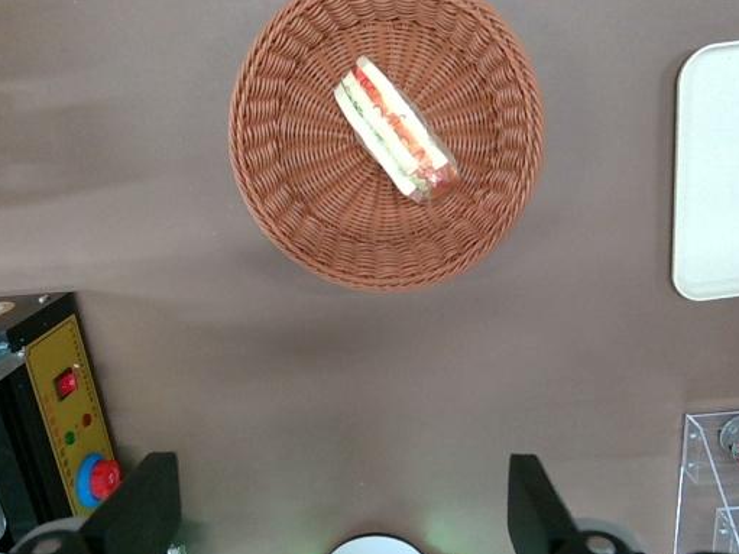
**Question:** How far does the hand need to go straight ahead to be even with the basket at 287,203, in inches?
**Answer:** About 16.8 inches, forward only.

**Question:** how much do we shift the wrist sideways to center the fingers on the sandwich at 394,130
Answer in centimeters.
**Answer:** Close to 1.7 centimeters right.

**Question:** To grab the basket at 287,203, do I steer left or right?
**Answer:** Pretty sure it's left.

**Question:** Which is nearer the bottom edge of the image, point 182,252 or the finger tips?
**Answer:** The finger tips are closer to the bottom edge than point 182,252.

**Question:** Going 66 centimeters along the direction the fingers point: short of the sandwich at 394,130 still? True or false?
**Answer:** false

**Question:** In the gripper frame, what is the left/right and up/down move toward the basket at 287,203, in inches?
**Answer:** Move the gripper 3.6 inches left and 2.5 inches up.

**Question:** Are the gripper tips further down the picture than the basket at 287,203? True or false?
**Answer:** True.

